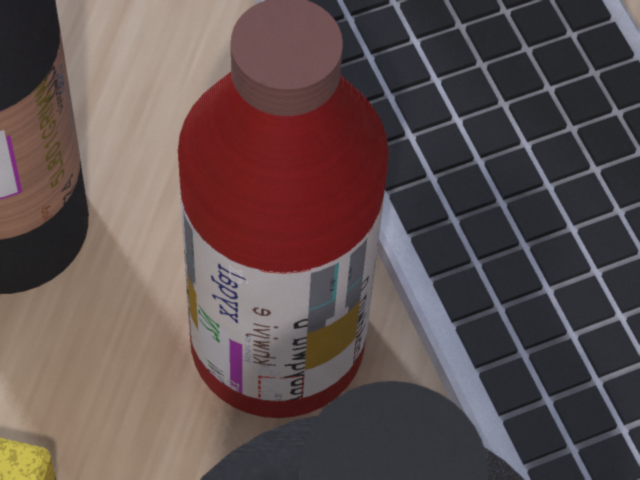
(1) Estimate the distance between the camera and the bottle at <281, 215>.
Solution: About 51.6 cm
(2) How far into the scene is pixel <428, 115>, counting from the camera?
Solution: About 67.3 cm
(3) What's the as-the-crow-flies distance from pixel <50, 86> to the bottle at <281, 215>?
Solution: About 9.7 cm
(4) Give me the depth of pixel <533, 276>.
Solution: About 64.2 cm
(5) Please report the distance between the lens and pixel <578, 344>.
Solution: About 63.3 cm
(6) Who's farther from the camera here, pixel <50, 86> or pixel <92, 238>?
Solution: Pixel <92, 238>
